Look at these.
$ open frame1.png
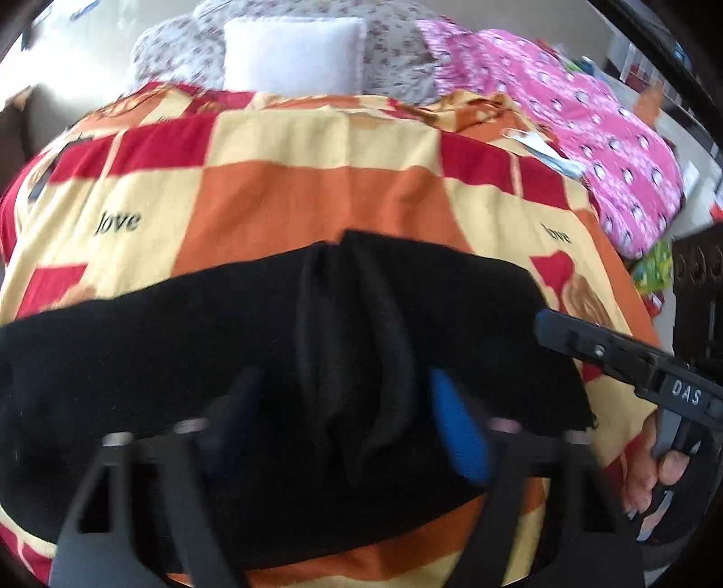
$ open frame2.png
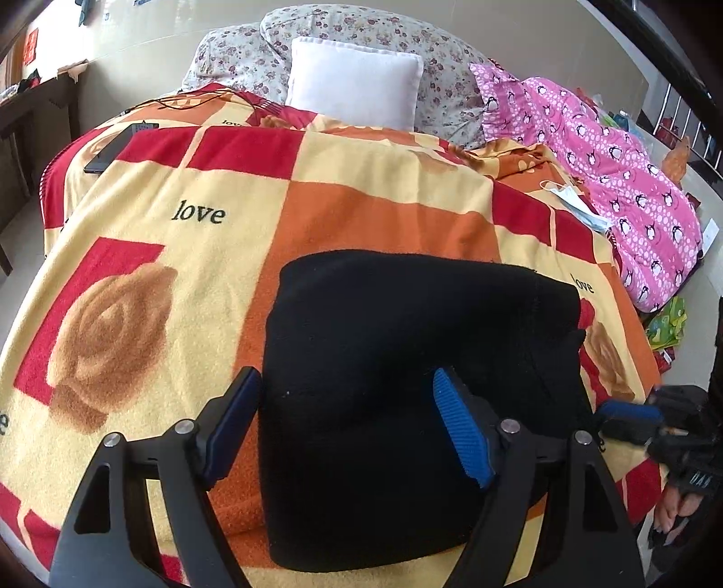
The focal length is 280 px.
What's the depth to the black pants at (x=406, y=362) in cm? 12 centimetres.
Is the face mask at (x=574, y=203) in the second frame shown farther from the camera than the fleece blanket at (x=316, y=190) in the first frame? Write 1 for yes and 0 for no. 1
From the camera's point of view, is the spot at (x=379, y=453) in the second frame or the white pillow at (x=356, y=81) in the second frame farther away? The white pillow at (x=356, y=81) in the second frame.
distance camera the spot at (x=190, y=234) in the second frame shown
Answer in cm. 20 centimetres.
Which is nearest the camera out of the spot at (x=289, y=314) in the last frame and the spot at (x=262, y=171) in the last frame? The spot at (x=289, y=314) in the last frame.
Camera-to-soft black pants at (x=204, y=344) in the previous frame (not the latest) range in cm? 12 centimetres.
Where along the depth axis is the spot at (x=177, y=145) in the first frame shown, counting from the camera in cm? 20 centimetres.
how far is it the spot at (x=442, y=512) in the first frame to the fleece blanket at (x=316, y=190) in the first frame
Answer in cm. 24 centimetres.
